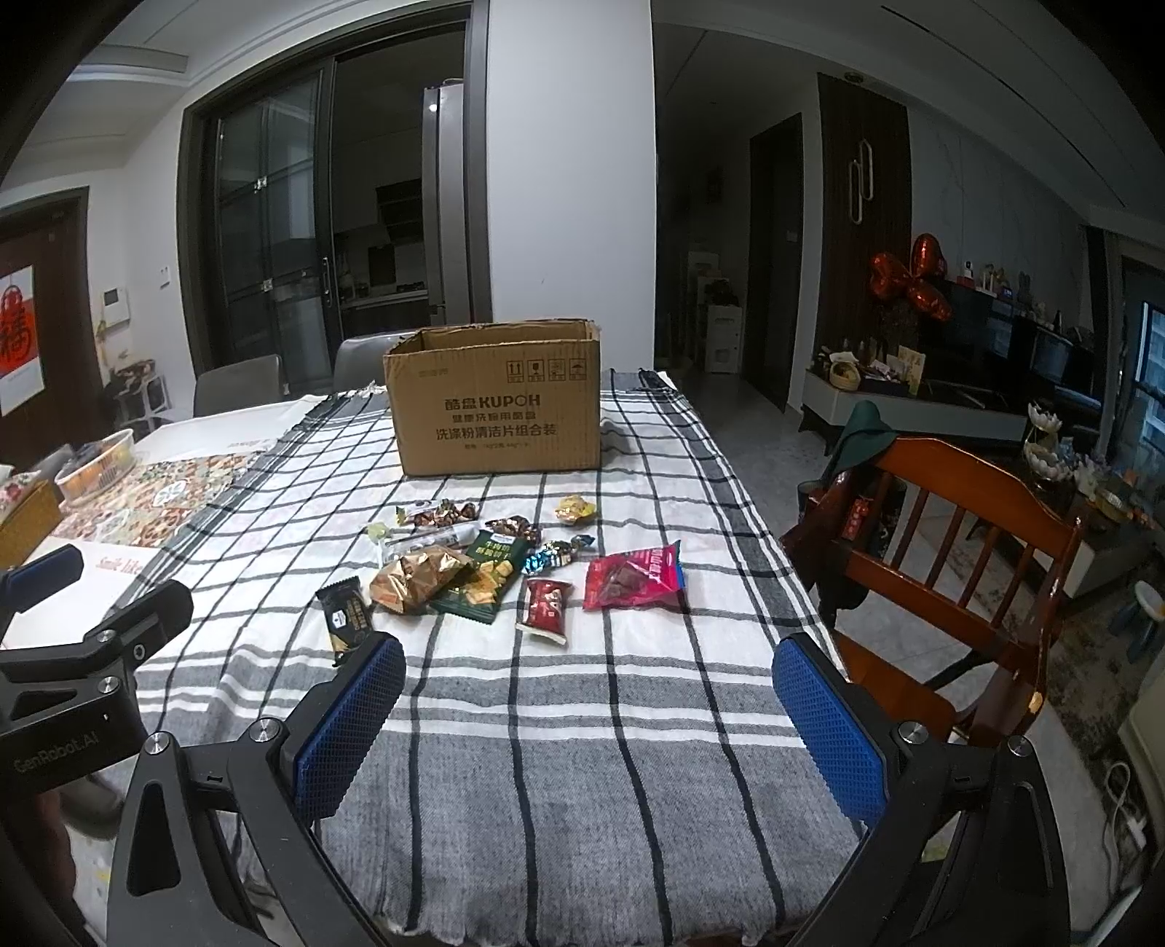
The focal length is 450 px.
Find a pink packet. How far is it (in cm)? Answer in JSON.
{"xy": [633, 578], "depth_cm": 32.4}
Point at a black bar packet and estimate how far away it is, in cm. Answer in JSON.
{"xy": [347, 616], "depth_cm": 29.9}
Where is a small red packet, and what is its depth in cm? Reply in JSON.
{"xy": [546, 609], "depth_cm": 30.1}
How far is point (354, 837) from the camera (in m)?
0.16
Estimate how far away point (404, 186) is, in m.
2.82
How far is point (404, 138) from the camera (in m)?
2.56
